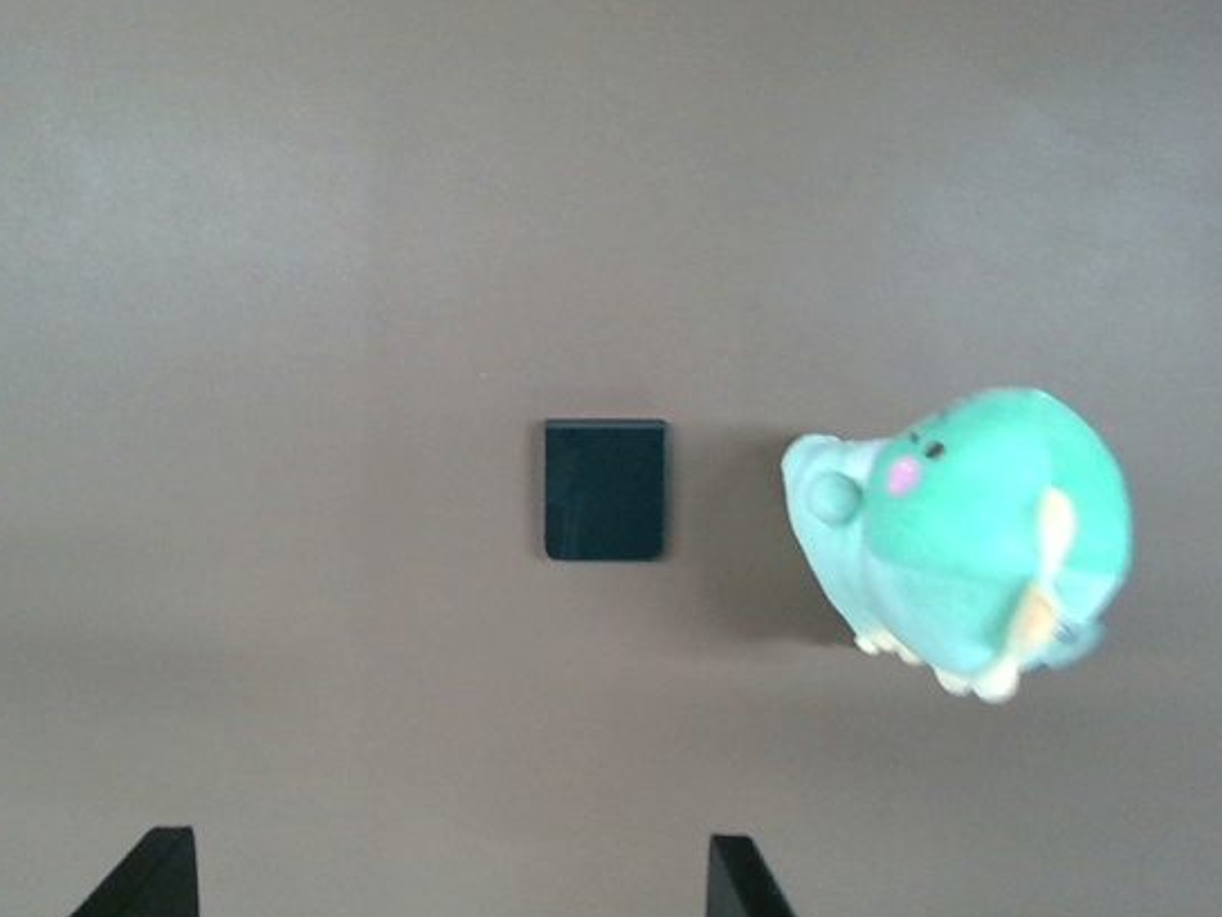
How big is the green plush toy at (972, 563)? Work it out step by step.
Real span ~ 12.3 cm
Edge pixels: (936, 415), (1006, 697)
Apparent span = sqrt((1006 - 936)**2 + (697 - 415)**2) = 291 px
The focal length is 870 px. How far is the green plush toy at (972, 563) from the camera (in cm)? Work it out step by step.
Distance from the camera = focal length * real span / apparent span = 870 * 12.3 / 291 = 36.8 cm
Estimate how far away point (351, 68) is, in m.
0.489
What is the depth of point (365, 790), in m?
0.578
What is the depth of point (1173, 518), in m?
0.510
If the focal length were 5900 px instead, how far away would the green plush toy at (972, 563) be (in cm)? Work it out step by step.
Distance from the camera = focal length * real span / apparent span = 5900 * 12.3 / 291 = 249.4 cm
